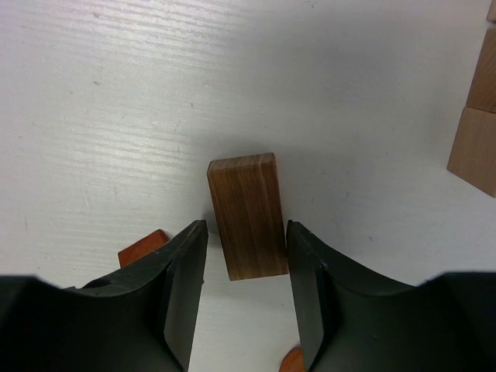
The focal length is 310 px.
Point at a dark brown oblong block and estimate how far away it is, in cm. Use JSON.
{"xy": [244, 198], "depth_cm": 13.1}
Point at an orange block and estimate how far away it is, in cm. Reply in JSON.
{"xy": [143, 246], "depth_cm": 15.5}
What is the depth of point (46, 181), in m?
0.14
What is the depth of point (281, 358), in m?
0.19
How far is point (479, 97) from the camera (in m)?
0.12
